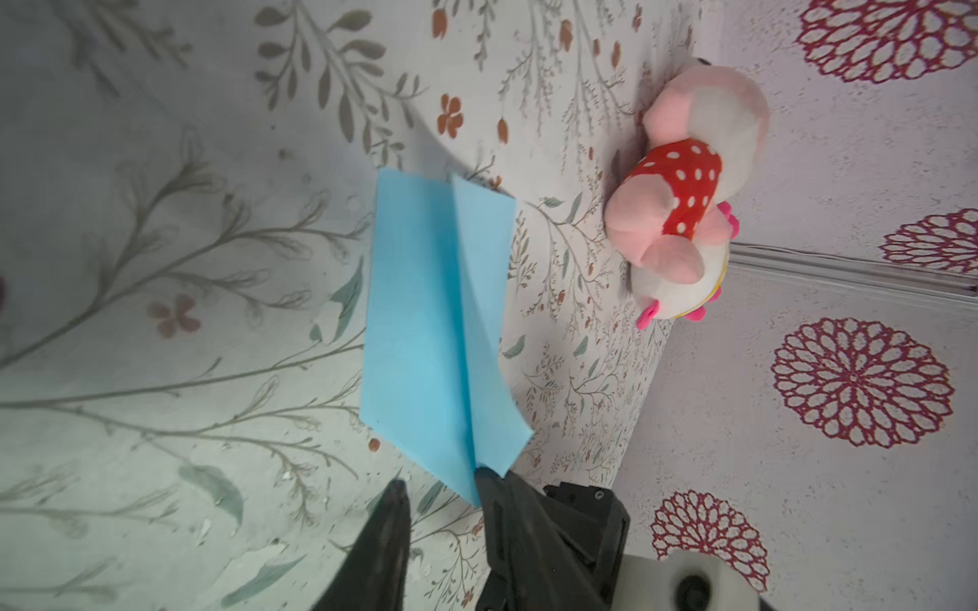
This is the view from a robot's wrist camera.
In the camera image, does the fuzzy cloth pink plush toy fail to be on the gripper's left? yes
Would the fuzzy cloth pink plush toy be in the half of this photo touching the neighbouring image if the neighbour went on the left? no
